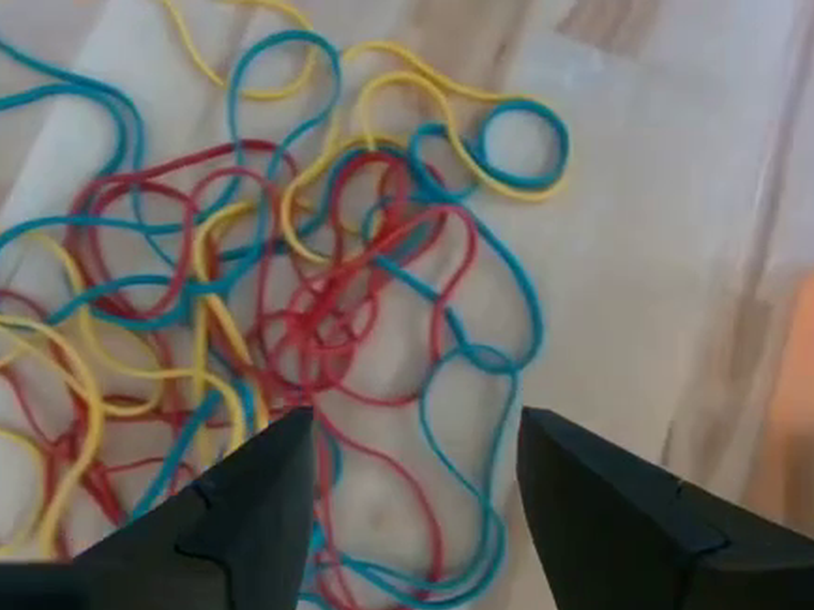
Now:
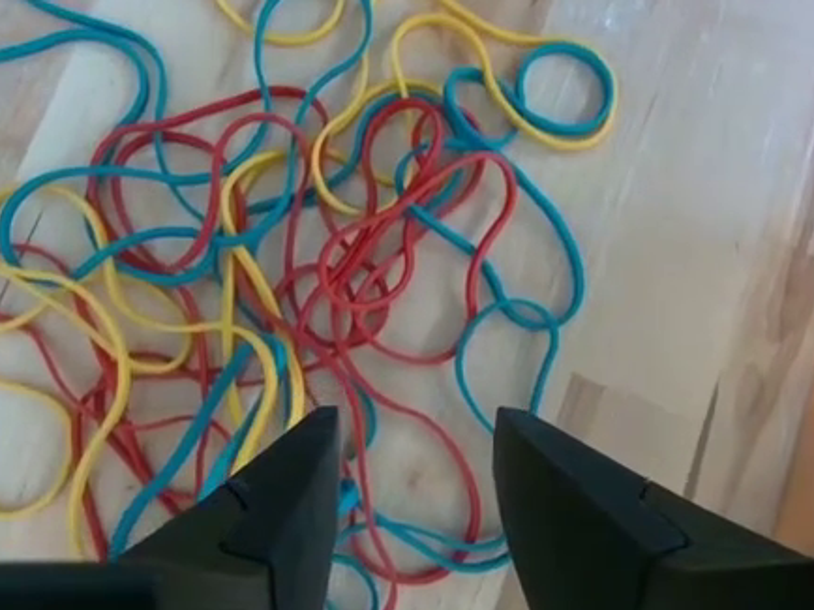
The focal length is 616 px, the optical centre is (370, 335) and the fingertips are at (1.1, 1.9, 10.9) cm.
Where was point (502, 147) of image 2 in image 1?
[464, 199]
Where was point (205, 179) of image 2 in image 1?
[178, 229]
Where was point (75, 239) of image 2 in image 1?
[53, 285]
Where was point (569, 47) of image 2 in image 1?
[529, 104]
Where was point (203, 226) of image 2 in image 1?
[175, 274]
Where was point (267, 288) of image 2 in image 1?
[237, 333]
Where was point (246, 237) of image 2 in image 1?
[218, 284]
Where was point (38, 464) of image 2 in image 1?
[11, 505]
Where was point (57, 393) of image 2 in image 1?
[31, 435]
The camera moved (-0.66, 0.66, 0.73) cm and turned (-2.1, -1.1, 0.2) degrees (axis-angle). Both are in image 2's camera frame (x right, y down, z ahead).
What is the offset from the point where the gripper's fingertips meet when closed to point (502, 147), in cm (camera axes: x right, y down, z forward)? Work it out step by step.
In image 1: (464, 199)
Lens distortion: small
Without the rotation = (464, 199) rotated by (2.1, 1.1, -0.2) degrees = (477, 174)
Shift in y = 174 − 147 = 27 px
Pixels from centre = 174 − 335 = -161 px
Depth = (focal length × move down − pixels from centre × move ahead) ÷ shift = (616 × 0.66 − (-161) × 0.73) ÷ 27 = (406.56 − (-117.53)) ÷ 27 = 524.09 ÷ 27 = 19.4 cm
Right of the camera = (x − centre x) × depth ÷ focal length = (502 − 370) × 19.4 ÷ 616 = 4.2 cm
Down from the camera = (y − centre y) × depth ÷ focal length = (147 − 335) × 19.4 ÷ 616 = -5.9 cm
Offset = (right, down, depth) − fingertips = (4.2, -5.9, 19.4) − (1.1, 1.9, 10.9) = (3.1, -7.8, 8.5) cm
Between the fingers? no
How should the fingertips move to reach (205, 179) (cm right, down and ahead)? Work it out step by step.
In image 1: (178, 229)
Lens distortion: small
Without the rotation = (178, 229) rotated by (2.1, 1.1, -0.2) degrees = (189, 207)
Shift in y = 207 − 179 = 28 px
Pixels from centre = 207 − 335 = -128 px
Depth = (focal length × move down − pixels from centre × move ahead) ÷ shift = (616 × 0.66 − (-128) × 0.73) ÷ 28 = (406.56 − (-93.44)) ÷ 28 = 500 ÷ 28 = 17.9 cm
Right of the camera = (x − centre x) × depth ÷ focal length = (205 − 370) × 17.9 ÷ 616 = -4.8 cm
Down from the camera = (y − centre y) × depth ÷ focal length = (179 − 335) × 17.9 ÷ 616 = -4.5 cm
Offset = (right, down, depth) − fingertips = (-4.8, -4.5, 17.9) − (1.1, 1.9, 10.9) = (-5.9, -6.4, 7.0) cm
Between the fingers? no
